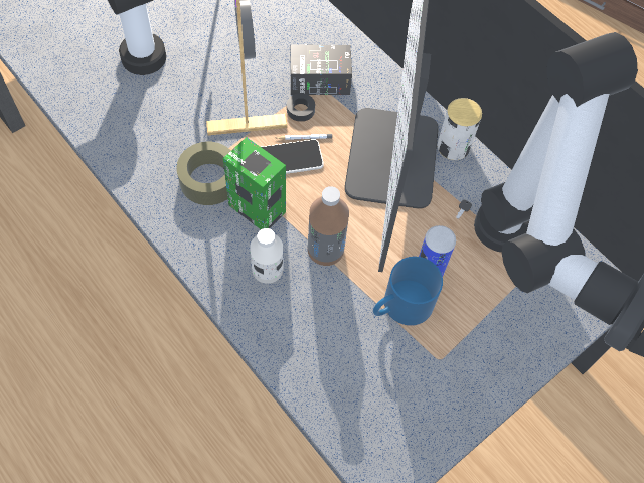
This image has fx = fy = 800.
Of the can at pixel (438, 247) and the monitor at pixel (380, 140), the lower depth value goes to the can.
From the camera's viewpoint, the farther of the surface at (206, 124) and the surface at (19, 390) is the surface at (19, 390).
The estimated depth of the box at pixel (320, 69) from the camera is 1.61 m.
The photo places the surface at (360, 129) at a depth of 1.61 m.
The estimated depth of the surface at (581, 277) from the camera is 1.12 m.
